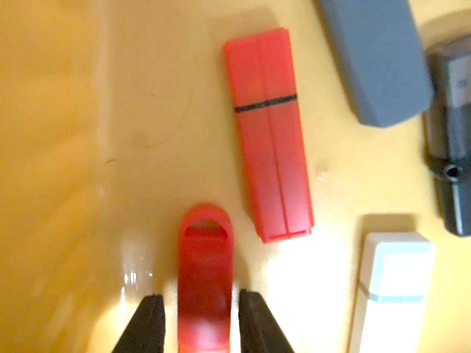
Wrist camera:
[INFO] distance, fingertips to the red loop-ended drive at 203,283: 0.3 inches
